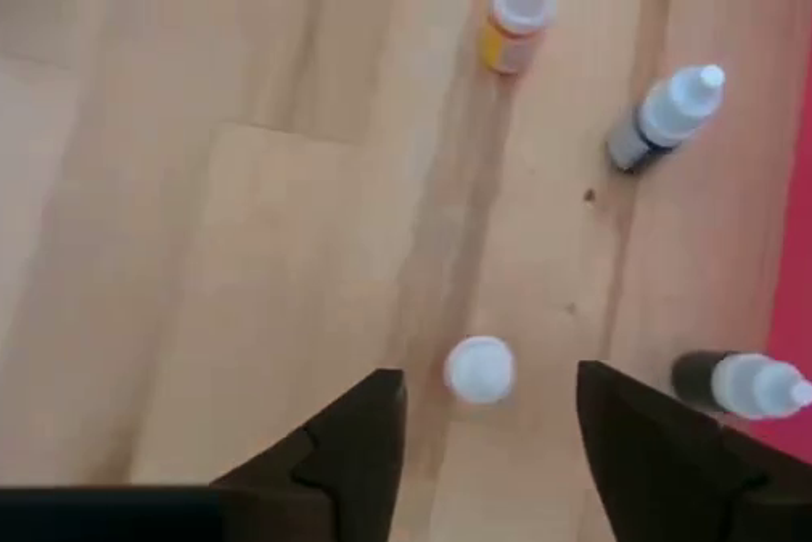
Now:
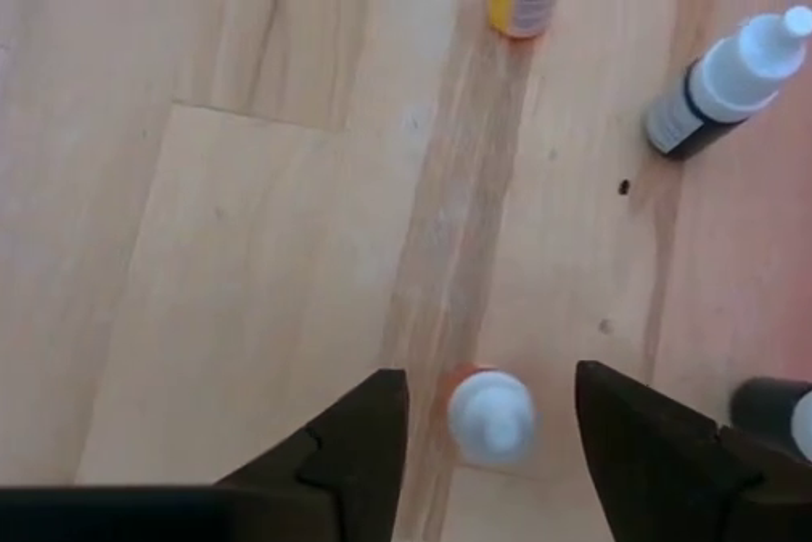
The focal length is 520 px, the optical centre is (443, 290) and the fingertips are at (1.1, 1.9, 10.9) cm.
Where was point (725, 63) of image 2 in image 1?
[662, 104]
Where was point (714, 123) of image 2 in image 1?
[658, 147]
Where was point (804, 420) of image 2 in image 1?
[720, 379]
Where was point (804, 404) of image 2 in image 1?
[720, 367]
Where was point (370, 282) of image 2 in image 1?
[384, 274]
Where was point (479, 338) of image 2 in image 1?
[472, 320]
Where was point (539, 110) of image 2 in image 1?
[522, 133]
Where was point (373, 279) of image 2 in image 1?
[386, 272]
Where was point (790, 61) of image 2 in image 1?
[709, 104]
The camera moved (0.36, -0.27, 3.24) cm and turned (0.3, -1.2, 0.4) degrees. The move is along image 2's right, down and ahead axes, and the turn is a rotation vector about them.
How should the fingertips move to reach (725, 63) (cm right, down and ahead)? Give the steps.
Same point in image 1: (662, 104)
Lens distortion: small
With the camera's turn undone = (662, 104) rotated by (-0.3, 1.2, -0.4) degrees = (673, 104)
Disparity in x = 673 - 725 = -52 px
Pixels from centre = 673 - 443 = 230 px
Depth = (focal length × move right - pixels from centre × move ahead) / disparity = (520 × 0.36 - 230 × 3.24) / (-52) = (187.2 - 745.2) / (-52) = -558 / (-52) = 10.7 cm
Right of the camera = (x - centre x) × depth / focal length = (725 - 443) × 10.7 / 520 = 5.8 cm
Down from the camera = (y - centre y) × depth / focal length = (63 - 290) × 10.7 / 520 = -4.7 cm
From the fingertips = (right, down, depth) - fingertips = (5.8, -4.7, 10.7) - (1.1, 1.9, 10.9) = (4.7, -6.6, -0.2) cm
Between the fingers? no
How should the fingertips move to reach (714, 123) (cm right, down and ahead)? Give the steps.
Same point in image 1: (658, 147)
Lens distortion: small
With the camera's turn undone = (658, 147) rotated by (-0.3, 1.2, -0.4) degrees = (670, 147)
Disparity in x = 670 - 714 = -44 px
Pixels from centre = 670 - 443 = 227 px
Depth = (focal length × move right - pixels from centre × move ahead) / disparity = (520 × 0.36 - 227 × 3.24) / (-44) = (187.2 - 735.48) / (-44) = -548.28 / (-44) = 12.5 cm
Right of the camera = (x - centre x) × depth / focal length = (714 - 443) × 12.5 / 520 = 6.5 cm
Down from the camera = (y - centre y) × depth / focal length = (123 - 290) × 12.5 / 520 = -4.0 cm
From the fingertips = (right, down, depth) - fingertips = (6.5, -4.0, 12.5) - (1.1, 1.9, 10.9) = (5.4, -5.9, 1.6) cm
Between the fingers? no
